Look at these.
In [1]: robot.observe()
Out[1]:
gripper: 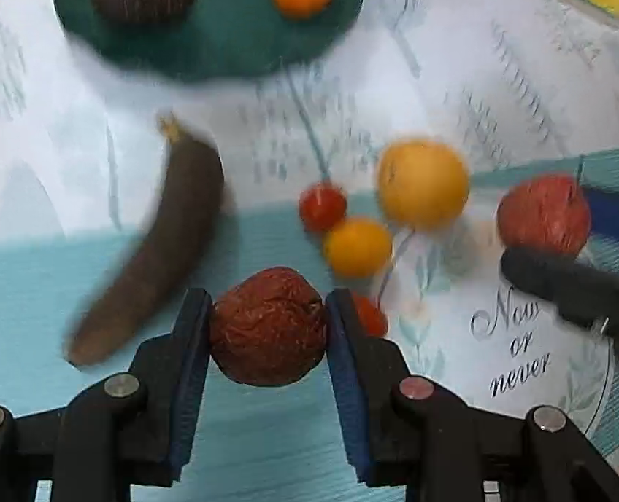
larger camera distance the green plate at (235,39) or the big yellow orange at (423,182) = The green plate
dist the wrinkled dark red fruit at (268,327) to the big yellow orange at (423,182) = 15 cm
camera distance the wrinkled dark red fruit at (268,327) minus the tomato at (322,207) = -13 cm
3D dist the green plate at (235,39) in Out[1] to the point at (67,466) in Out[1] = 29 cm
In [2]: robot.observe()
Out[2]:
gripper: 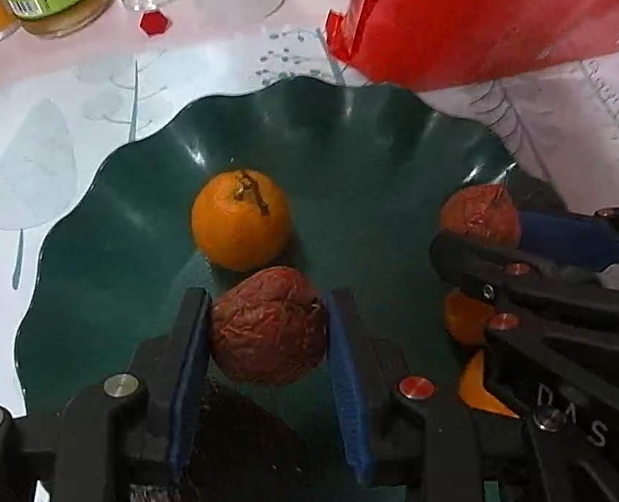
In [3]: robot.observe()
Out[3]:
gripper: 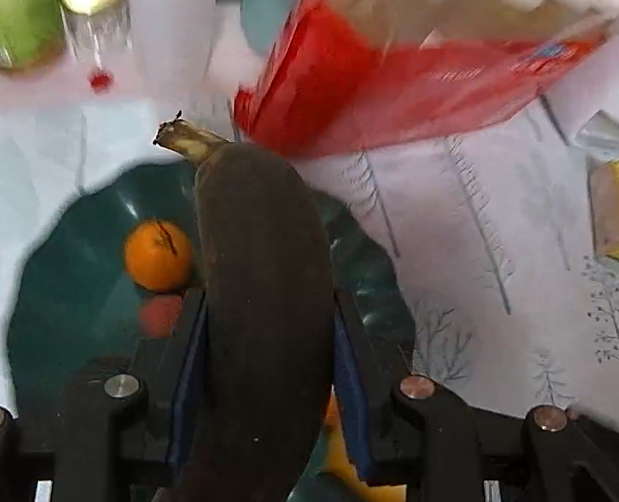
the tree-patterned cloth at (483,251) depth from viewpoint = 34 cm
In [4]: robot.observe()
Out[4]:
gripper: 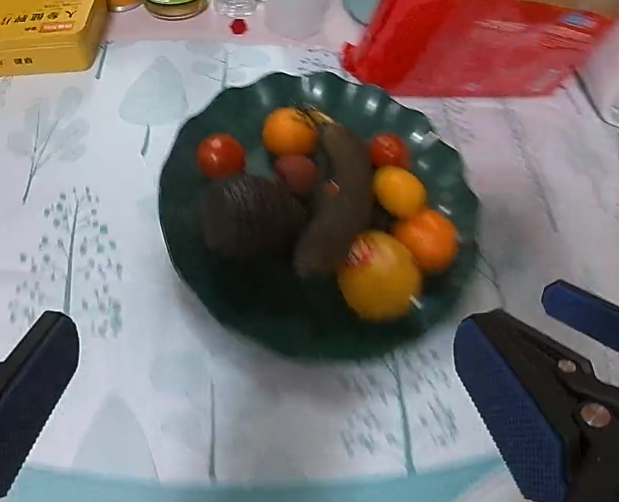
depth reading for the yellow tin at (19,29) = 30 cm
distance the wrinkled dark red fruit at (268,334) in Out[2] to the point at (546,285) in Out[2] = 7 cm
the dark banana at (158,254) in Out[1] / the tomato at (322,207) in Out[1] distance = 9 cm
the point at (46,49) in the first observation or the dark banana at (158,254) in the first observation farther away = The point at (46,49) in the first observation
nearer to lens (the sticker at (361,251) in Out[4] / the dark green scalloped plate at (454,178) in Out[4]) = The sticker
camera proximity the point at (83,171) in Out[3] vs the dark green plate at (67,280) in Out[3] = The dark green plate at (67,280) in Out[3]
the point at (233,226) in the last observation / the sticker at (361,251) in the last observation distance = 8 cm
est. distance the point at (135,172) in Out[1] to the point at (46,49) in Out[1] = 13 cm
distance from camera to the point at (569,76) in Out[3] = 37 cm
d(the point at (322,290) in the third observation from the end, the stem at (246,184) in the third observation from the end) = 5 cm
